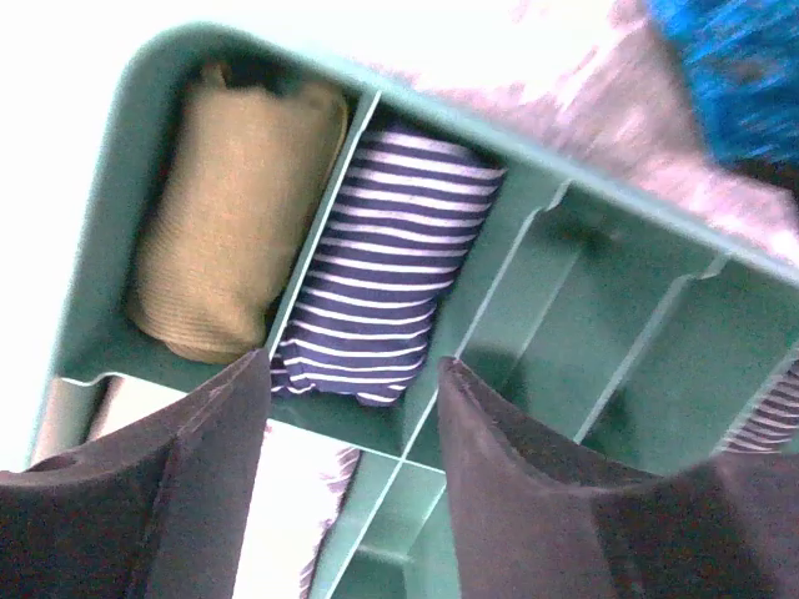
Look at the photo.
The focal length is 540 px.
- Please check if the fingers are aligned to the cloth near column 261, row 140 within 0.027 m.
A: Yes
B: No
- B
- sideways move needed to align with the green tray near column 624, row 318?
A: left by 0.100 m
B: right by 0.100 m
- B
- How far away from the fingertips is the navy white-striped underwear near column 418, row 190?
A: 0.066 m
B: 0.045 m
C: 0.031 m
D: 0.021 m
- A
